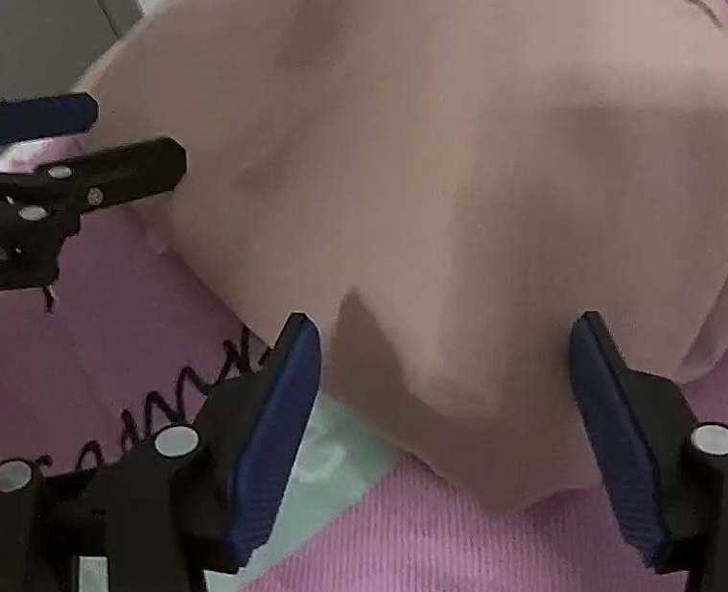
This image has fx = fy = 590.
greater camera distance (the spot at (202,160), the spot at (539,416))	the spot at (202,160)
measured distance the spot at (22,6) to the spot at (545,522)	49 in
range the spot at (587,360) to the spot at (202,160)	5 in
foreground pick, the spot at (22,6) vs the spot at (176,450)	the spot at (176,450)
